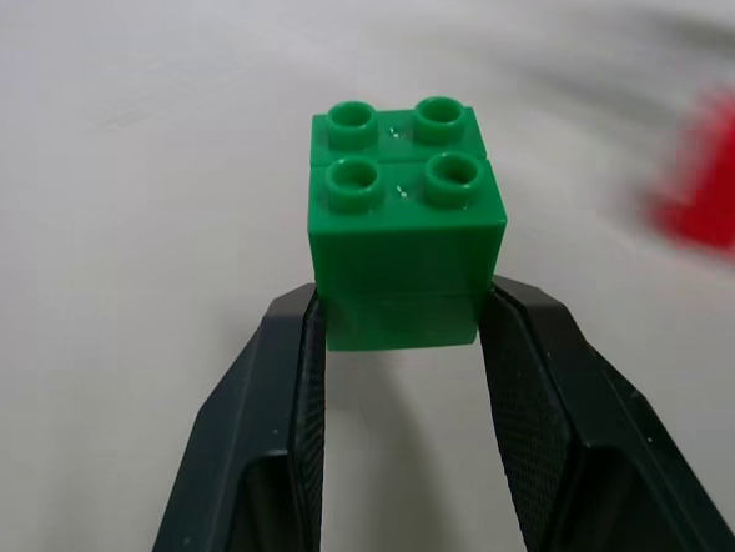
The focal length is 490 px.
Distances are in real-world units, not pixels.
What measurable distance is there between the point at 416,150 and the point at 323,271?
2.9 cm

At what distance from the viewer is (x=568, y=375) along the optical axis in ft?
0.21

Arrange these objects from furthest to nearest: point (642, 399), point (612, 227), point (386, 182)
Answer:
point (612, 227)
point (386, 182)
point (642, 399)

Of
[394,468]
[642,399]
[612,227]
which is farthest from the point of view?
[612,227]

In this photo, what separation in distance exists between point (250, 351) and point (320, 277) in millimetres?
20

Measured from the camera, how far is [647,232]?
0.17m

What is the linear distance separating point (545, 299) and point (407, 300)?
0.03m

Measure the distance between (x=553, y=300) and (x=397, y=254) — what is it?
2.7 centimetres

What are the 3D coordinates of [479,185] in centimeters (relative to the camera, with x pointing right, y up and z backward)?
(1.8, 1.5, -8.1)

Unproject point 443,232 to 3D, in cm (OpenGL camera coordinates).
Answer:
(1.2, 0.7, -8.1)

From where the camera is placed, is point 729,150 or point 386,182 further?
point 729,150

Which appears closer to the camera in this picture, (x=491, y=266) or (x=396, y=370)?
(x=491, y=266)

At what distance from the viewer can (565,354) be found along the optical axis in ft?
0.23

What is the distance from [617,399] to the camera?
6.3cm

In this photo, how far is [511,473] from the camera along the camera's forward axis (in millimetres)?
80

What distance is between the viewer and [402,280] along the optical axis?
89 millimetres

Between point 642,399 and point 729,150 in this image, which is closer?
point 642,399

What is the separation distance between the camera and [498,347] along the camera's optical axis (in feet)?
0.29

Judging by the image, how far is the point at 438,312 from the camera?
97 mm

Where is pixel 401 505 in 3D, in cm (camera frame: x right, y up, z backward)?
(0.8, -5.2, -11.2)

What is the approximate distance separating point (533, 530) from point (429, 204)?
0.05 meters

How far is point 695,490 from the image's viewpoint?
0.191ft

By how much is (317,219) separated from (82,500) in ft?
0.30
